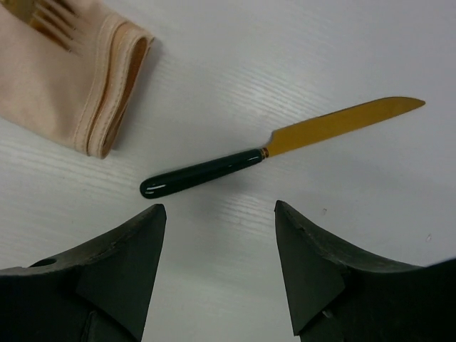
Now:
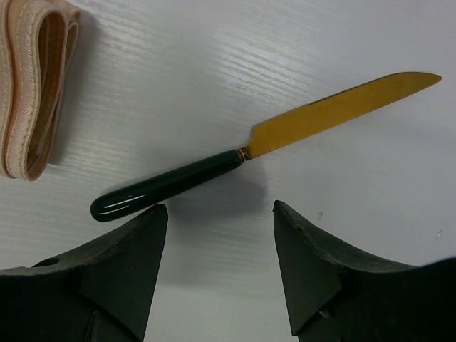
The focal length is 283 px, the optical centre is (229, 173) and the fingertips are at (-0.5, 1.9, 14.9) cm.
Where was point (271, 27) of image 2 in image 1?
[291, 56]
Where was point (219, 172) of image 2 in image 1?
[243, 165]
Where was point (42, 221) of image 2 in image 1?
[100, 194]
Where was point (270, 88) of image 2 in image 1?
[288, 103]
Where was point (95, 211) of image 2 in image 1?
[143, 190]
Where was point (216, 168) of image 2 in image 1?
[240, 162]
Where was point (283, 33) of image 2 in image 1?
[300, 61]
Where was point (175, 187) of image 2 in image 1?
[205, 176]
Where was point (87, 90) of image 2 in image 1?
[148, 94]
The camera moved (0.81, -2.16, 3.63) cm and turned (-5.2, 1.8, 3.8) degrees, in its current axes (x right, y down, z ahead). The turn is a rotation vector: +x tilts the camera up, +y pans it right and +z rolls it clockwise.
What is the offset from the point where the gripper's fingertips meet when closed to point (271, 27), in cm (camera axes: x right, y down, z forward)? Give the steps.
In image 1: (291, 56)
Lens distortion: small
Corrected for the turn = (291, 56) rotated by (5.2, -1.8, -3.8) degrees = (275, 22)
Shift in y = 22 - 27 = -5 px, too small to triangulate
Estimated depth ≈ 13.5 cm
Right of the camera = (x - centre x) · depth / focal length = (271 - 229) · 13.5 / 283 = 2.0 cm
Down from the camera = (y - centre y) · depth / focal length = (27 - 173) · 13.5 / 283 = -7.0 cm
Offset = (right, down, depth) - fingertips = (2.0, -7.0, 13.5) - (-0.5, 1.9, 14.9) = (2.5, -8.9, -1.4) cm
Would the fingertips close on that exact spot? no
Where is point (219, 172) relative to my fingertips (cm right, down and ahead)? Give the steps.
In image 1: (243, 165)
Lens distortion: small
Corrected for the turn = (243, 165) rotated by (5.2, -1.8, -3.8) degrees = (233, 139)
Shift in y = 139 - 172 = -33 px
Pixels from centre = 139 - 173 = -34 px
Depth = (focal length · move down - pixels from centre · move ahead) / shift = (283 · (-2.16) - (-34) · 3.63) / (-33) = (-611.28 - (-123.42)) / (-33) = -487.86 / (-33) = 14.8 cm
Right of the camera = (x - centre x) · depth / focal length = (219 - 229) · 14.8 / 283 = -0.5 cm
Down from the camera = (y - centre y) · depth / focal length = (172 - 173) · 14.8 / 283 = -0.1 cm
Offset = (right, down, depth) - fingertips = (-0.5, -0.1, 14.8) - (-0.5, 1.9, 14.9) = (0.0, -2.0, -0.1) cm
Would the fingertips close on that exact spot? maybe
